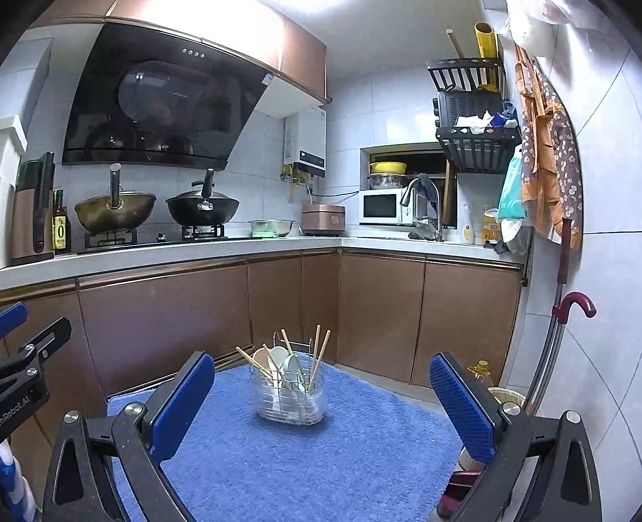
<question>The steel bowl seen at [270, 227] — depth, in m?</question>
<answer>1.378 m, roughly.</answer>
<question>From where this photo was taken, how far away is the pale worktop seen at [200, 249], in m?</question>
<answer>0.698 m or so.</answer>
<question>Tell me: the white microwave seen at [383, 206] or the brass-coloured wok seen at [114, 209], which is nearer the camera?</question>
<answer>The brass-coloured wok sits closer.</answer>
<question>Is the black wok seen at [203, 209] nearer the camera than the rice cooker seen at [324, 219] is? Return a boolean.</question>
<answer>true</answer>
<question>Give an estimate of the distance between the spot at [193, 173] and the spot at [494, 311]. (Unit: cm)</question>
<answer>Roughly 159.5 cm in a straight line.</answer>
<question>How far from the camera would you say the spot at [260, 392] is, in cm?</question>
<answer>Approximately 44.2 cm.</answer>
